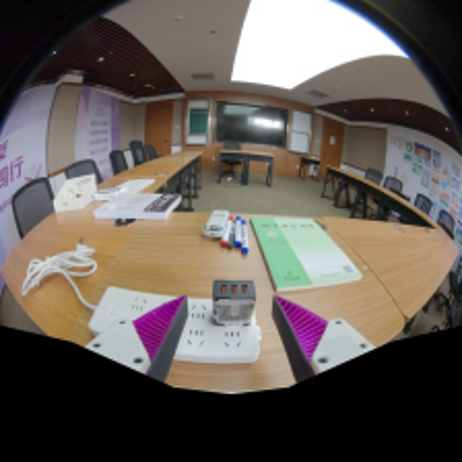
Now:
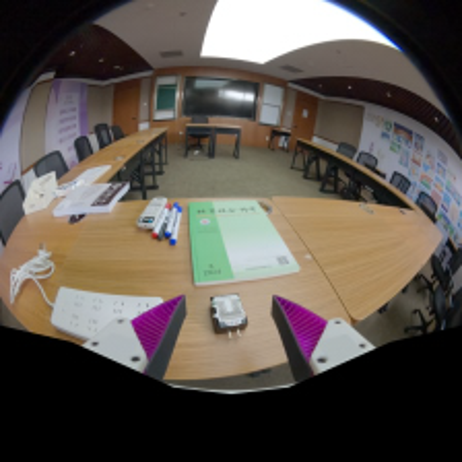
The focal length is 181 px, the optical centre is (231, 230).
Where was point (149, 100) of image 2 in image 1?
[182, 123]
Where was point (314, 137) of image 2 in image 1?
[341, 164]
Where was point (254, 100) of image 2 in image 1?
[284, 127]
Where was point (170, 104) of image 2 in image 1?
[202, 129]
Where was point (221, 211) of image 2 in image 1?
[284, 226]
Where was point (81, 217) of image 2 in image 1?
[129, 221]
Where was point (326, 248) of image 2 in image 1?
[377, 260]
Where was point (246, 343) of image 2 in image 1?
hidden
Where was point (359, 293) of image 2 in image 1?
[407, 296]
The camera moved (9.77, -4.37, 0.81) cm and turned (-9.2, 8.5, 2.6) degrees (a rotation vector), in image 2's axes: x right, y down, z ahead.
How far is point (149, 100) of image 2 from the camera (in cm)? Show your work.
Same point in image 1: (182, 123)
Lens distortion: too large to triangulate
Depth ≈ 387.9 cm
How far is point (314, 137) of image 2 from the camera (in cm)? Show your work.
Same point in image 1: (341, 164)
Lens distortion: too large to triangulate
Depth ≈ 581.2 cm
